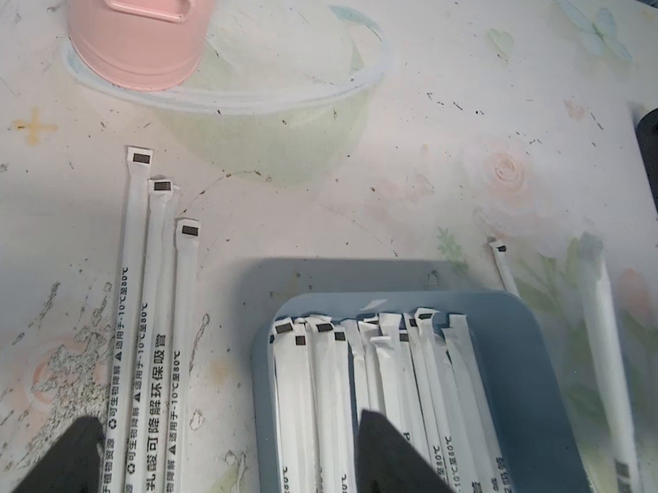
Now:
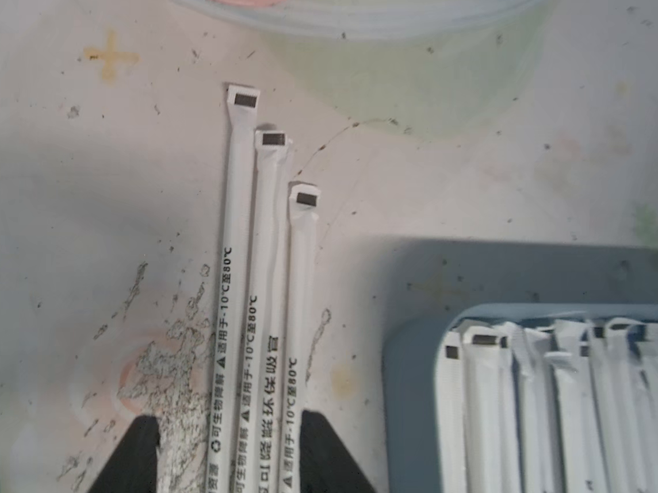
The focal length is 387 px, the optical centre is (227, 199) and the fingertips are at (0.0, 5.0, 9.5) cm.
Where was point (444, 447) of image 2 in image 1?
[282, 413]
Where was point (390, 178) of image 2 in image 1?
[256, 214]
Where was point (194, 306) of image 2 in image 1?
[98, 315]
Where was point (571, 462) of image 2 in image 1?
[391, 420]
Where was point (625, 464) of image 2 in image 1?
[434, 419]
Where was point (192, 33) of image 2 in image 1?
[101, 109]
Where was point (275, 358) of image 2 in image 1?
[162, 352]
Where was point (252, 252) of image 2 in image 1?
[145, 270]
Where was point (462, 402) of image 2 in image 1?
[309, 378]
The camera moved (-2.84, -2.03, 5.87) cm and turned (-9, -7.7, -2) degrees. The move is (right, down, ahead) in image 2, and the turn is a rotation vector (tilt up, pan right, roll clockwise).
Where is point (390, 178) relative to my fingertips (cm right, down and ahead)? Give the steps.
Match in image 1: (256, 214)
Lens distortion: small
With the camera's turn undone = (256, 214) rotated by (9, 7.7, 2) degrees = (310, 155)
Parallax in x = 310 - 390 = -80 px
Pixels from centre = 310 - 227 = 83 px
Depth = (focal length · move right - pixels from centre · move ahead) / parallax = (387 · (-2.84) - 83 · 5.87) / (-80) = (-1099.08 - 487.21) / (-80) = -1586.29 / (-80) = 19.8 cm
Right of the camera = (x - centre x) · depth / focal length = (390 - 227) · 19.8 / 387 = 8.3 cm
Down from the camera = (y - centre y) · depth / focal length = (178 - 199) · 19.8 / 387 = -1.1 cm
From the fingertips = (right, down, depth) - fingertips = (8.3, -1.1, 19.8) - (0.0, 5.0, 9.5) = (8.3, -6.1, 10.3) cm
Would the fingertips close on that exact spot? no
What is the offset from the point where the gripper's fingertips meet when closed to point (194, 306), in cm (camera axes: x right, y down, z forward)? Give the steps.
Match in image 1: (98, 315)
Lens distortion: small
With the camera's turn undone = (98, 315) rotated by (9, 7.7, 2) degrees = (154, 245)
Parallax in y = 245 - 306 = -61 px
Pixels from centre = 245 - 199 = 46 px
Depth = (focal length · move down - pixels from centre · move ahead) / parallax = (387 · (-2.03) - 46 · 5.87) / (-61) = (-785.61 - 270.02) / (-61) = -1055.63 / (-61) = 17.3 cm
Right of the camera ≈ -1.5 cm
Down from the camera ≈ 4.5 cm
From the fingertips = (right, down, depth) - fingertips = (-1.5, 4.5, 17.3) - (0.0, 5.0, 9.5) = (-1.5, -0.5, 7.8) cm
Would the fingertips close on that exact spot? no
